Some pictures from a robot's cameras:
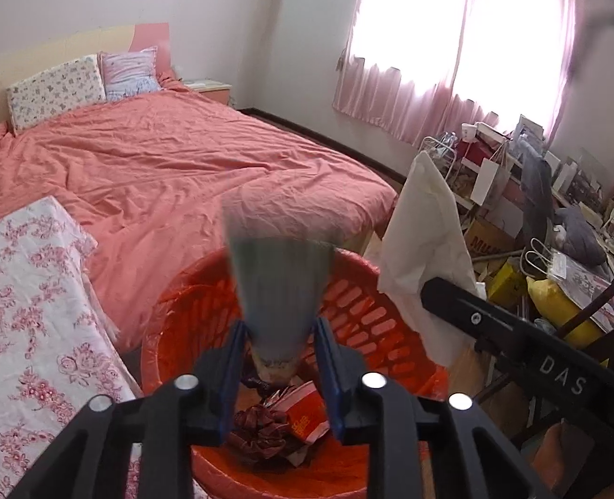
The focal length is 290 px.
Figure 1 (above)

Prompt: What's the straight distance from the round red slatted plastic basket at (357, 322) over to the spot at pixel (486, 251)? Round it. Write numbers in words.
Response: One hundred sixty-three centimetres

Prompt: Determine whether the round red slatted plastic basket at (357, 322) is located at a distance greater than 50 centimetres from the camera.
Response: No

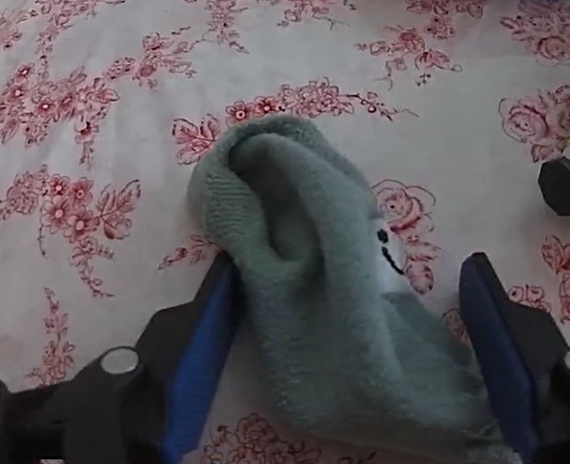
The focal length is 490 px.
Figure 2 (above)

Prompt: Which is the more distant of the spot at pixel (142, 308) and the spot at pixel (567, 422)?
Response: The spot at pixel (142, 308)

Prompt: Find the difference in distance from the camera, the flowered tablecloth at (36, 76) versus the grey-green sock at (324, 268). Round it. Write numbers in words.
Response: Eight centimetres

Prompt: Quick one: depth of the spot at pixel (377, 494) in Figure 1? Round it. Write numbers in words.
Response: Four centimetres

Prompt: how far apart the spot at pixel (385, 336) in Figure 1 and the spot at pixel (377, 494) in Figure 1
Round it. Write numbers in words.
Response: Thirty centimetres

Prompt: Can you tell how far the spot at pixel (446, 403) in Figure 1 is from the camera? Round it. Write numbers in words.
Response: Seven centimetres

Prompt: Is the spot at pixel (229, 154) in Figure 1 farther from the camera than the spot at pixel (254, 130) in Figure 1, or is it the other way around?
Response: The spot at pixel (254, 130) in Figure 1

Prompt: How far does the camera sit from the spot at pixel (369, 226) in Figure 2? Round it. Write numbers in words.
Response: Eleven centimetres

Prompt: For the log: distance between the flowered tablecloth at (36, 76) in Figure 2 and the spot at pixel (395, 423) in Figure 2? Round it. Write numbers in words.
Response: Nineteen centimetres

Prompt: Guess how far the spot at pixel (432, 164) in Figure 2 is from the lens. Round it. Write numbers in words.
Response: Fourteen centimetres

